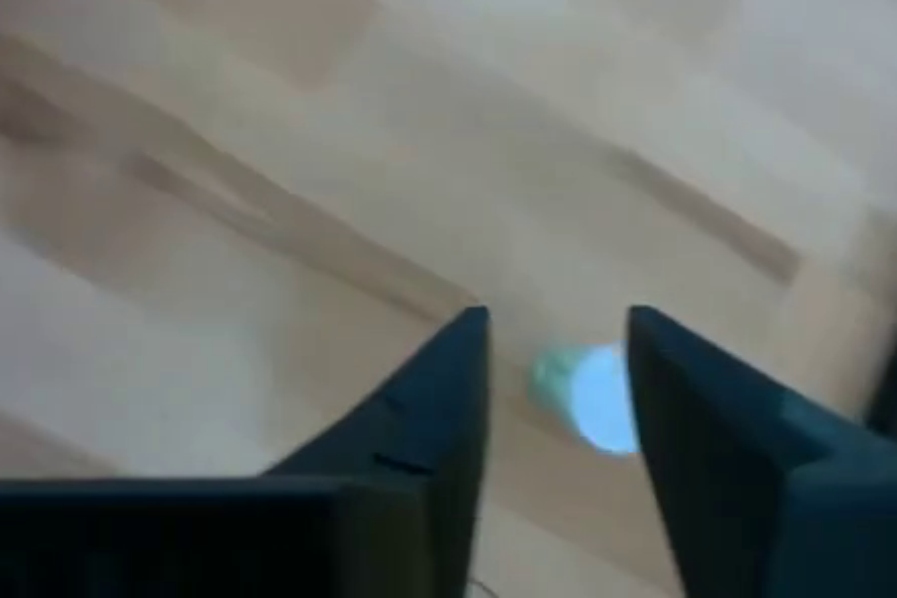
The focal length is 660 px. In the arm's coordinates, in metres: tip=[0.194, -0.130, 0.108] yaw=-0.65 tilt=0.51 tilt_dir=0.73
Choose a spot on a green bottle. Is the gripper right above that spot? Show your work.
Green bottle: pixel (586, 399)
Spot straight below the gripper: (504, 340)
Gap right in the picture ≈ 0.018 m
Gap up in the picture ≈ -0.015 m
Picture right, in the arm's axes = (cos(yaw), sin(yaw)) = (cos(-0.65), sin(-0.65)) = (0.796, -0.605)
Picture up, in the arm's axes = (-sin(yaw), cos(yaw)) = (0.605, 0.796)
Move = gap right × picture right + gap up × picture up = 0.018 × (0.796, -0.605) + (-0.015) × (0.605, 0.796) = (0.005, -0.023) m
Goal = tip + move = (0.194, -0.130) + (0.005, -0.023) = (0.199, -0.153) m
Distance to move = √(0.005² + (-0.023)²) = 0.024 m
Lined up (within 0.02 m)? 0.024 ≥ 0.02, so no
